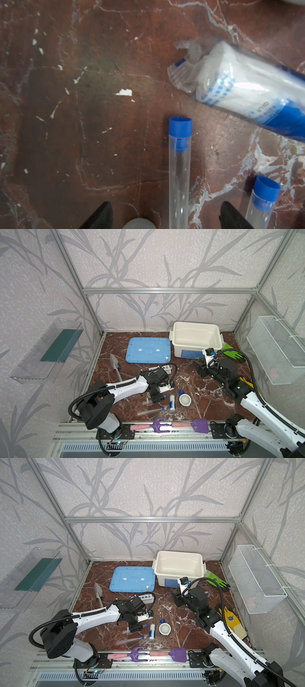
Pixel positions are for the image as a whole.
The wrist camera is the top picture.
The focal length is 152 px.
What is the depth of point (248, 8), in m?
0.094
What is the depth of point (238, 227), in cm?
7.1
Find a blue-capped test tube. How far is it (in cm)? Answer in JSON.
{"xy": [179, 177], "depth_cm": 11.7}
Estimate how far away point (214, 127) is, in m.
0.110
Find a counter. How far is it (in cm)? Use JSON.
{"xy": [45, 107], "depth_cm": 10.6}
